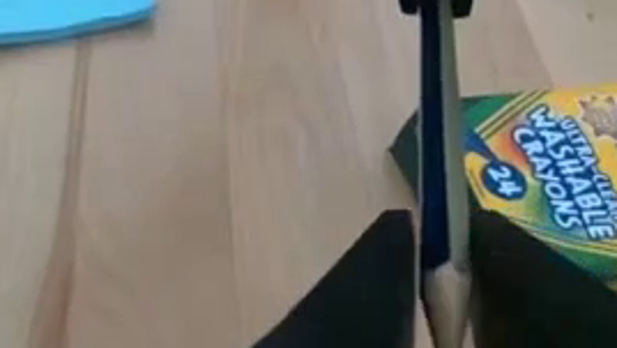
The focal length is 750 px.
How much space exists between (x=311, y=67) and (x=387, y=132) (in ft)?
0.133

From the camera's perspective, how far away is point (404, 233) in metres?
0.096

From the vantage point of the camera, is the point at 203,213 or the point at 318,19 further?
the point at 318,19

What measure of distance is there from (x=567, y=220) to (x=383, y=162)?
68 millimetres

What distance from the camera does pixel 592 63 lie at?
0.323 metres

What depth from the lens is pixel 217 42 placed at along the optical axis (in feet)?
0.948

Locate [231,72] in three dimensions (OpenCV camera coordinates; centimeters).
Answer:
(-2.8, -3.8, 28.0)

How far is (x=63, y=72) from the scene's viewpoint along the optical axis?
0.266 meters

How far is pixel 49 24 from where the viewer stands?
271 millimetres

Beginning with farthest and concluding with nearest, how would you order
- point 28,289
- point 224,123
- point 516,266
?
point 224,123, point 28,289, point 516,266

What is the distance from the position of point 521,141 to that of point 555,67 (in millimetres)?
85

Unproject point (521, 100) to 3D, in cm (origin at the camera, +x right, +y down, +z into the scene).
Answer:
(7.6, -2.6, 25.9)

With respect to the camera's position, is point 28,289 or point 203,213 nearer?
point 28,289

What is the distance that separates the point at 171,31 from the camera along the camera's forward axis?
0.288m

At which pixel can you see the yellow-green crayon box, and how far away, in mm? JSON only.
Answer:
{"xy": [592, 180], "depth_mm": 244}

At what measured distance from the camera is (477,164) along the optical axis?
0.784 feet

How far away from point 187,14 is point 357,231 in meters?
0.114

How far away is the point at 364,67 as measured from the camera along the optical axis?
0.967 ft
